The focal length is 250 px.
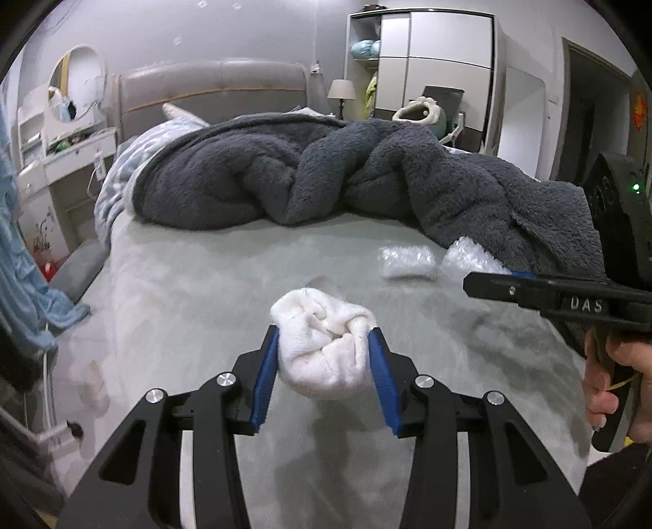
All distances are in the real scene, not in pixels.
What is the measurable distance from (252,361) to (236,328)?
0.437 ft

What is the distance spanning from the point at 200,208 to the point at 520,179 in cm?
47.4

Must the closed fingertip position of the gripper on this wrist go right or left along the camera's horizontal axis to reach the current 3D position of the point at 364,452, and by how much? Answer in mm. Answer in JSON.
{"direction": "right", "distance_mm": 27}

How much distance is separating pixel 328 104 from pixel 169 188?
2236mm

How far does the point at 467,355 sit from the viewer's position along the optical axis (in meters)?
0.191

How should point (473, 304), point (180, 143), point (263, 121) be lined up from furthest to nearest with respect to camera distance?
point (263, 121), point (180, 143), point (473, 304)

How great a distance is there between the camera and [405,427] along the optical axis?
62mm

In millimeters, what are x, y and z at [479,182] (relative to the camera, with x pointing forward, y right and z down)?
(306, 233, -130)

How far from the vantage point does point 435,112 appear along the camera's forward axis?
1.386 metres

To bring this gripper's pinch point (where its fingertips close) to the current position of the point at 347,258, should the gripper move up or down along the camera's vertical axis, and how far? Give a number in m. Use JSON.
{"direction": "up", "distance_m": 0.048}

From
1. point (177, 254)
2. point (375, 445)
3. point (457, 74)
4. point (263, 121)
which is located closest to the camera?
point (375, 445)

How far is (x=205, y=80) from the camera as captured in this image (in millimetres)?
1161

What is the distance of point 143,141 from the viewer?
0.680 m

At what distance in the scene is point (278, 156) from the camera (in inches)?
14.71

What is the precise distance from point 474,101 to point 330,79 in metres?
1.353

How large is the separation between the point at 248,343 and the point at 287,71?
7.051ft

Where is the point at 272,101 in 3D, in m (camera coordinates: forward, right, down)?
(1.552, -0.383, -1.265)

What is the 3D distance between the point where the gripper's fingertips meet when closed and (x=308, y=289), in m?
0.025

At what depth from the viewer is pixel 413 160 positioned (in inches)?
12.10

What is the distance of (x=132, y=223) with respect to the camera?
15.65 inches

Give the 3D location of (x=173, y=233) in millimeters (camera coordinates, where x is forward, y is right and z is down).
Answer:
(353, -245, -58)

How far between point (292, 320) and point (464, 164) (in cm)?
36.0

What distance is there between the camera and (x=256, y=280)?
0.269m

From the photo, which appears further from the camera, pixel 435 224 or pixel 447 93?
pixel 447 93

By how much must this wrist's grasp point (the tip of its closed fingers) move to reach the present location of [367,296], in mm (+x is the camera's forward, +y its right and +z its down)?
(124, 45, -7)

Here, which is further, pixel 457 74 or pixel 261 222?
pixel 457 74

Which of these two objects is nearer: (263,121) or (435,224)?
(435,224)
